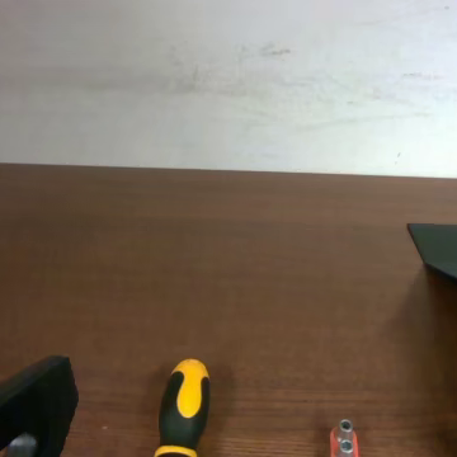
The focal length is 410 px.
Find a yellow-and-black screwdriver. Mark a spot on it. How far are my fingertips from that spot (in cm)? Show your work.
Where the fingertips would meet: at (269, 375), depth ≈ 9.5 cm
Yellow-and-black screwdriver: at (185, 400), depth ≈ 24.8 cm
Forward = object depth - fingertip depth = 24.8 - 9.5 = 15.3 cm
Right of the fingertips ≈ -5.2 cm
Down from the fingertips ≈ 7.0 cm
Total distance = √(forward² + right² + down²) = √(15.3² + (-5.2)² + 7.0²) = 17.6 cm
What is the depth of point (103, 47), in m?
0.551
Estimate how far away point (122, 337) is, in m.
0.333
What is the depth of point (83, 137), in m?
0.614
